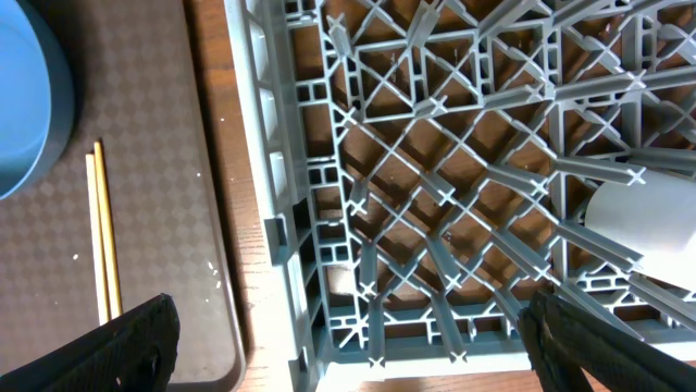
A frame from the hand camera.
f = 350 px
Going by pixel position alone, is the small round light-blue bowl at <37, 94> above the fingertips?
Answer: Yes.
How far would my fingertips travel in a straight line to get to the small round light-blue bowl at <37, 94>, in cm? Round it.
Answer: 36 centimetres.
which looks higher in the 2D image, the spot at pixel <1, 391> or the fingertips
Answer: The fingertips.
